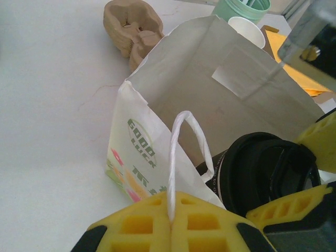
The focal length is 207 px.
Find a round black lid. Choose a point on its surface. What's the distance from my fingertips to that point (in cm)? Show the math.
Where the fingertips would meet: at (171, 202), depth ≈ 9.4 cm
Round black lid: at (267, 168), depth ≈ 14.7 cm
Ahead = object depth - fingertip depth = 14.7 - 9.4 = 5.3 cm
Right of the fingertips ≈ 7.0 cm
Down from the fingertips ≈ -0.4 cm
Straight-line distance = √(ahead² + right² + down²) = √(5.3² + 7.0² + (-0.4)²) = 8.8 cm
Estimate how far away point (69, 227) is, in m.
0.297
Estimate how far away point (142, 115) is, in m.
0.122
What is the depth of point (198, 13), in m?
0.611
